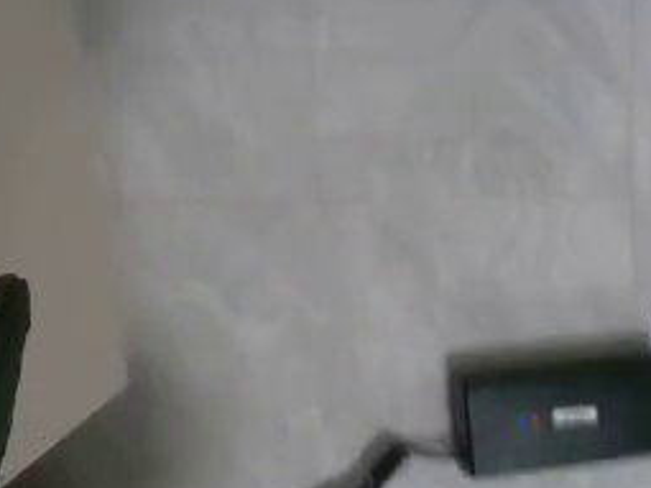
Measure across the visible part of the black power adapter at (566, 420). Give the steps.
Physical size ≈ 10.8 cm
Opposite edges: (560, 349), (571, 463)
Size in pixels = √((571 − 560)² + (463 − 349)²) = 115 px
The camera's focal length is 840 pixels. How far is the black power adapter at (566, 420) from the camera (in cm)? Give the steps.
Distance from the camera = focal length × physical size / size in pixels = 840 × 10.8 / 115 = 78.9 cm
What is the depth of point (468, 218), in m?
0.793
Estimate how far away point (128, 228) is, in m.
0.769
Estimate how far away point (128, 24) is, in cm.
75.3
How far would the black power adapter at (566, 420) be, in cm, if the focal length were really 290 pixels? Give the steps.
Distance from the camera = focal length × physical size / size in pixels = 290 × 10.8 / 115 = 27.2 cm
